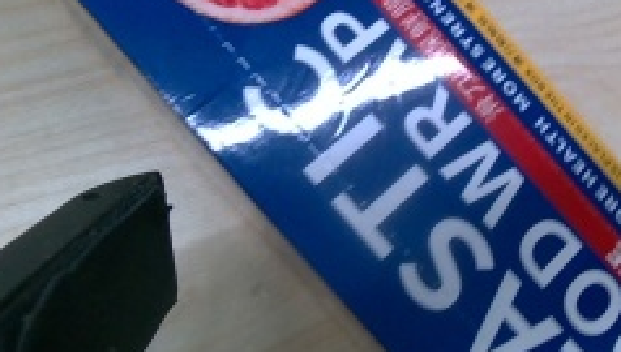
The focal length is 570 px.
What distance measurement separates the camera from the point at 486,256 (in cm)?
11.6

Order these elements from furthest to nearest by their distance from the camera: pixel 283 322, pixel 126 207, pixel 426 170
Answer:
pixel 283 322 > pixel 426 170 > pixel 126 207

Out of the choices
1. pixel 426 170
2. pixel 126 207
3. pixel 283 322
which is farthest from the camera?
pixel 283 322

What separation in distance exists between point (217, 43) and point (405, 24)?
0.042 m

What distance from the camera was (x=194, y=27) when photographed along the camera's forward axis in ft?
0.413

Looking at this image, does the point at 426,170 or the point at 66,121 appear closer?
the point at 426,170

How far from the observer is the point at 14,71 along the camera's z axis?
0.450ft

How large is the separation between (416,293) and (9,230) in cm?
8.7

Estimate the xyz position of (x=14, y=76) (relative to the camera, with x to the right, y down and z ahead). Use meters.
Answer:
(-0.066, -0.023, 0.137)

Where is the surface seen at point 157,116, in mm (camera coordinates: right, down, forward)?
(-35, -14, 138)

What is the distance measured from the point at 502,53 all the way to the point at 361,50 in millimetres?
33

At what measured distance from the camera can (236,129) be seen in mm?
123

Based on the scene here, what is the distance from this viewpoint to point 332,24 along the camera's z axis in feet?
0.412

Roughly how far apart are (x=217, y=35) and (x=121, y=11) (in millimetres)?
21

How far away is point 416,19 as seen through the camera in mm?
126

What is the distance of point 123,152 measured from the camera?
13.6 centimetres

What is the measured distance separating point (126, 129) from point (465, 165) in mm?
78

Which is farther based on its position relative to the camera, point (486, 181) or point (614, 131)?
point (614, 131)

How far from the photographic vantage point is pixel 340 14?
0.413 feet

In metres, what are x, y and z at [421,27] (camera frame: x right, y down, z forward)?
(0.025, -0.034, 0.126)

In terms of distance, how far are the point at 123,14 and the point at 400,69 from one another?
2.40 inches

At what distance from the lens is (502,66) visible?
0.125 m

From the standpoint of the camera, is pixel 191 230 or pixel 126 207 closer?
pixel 126 207
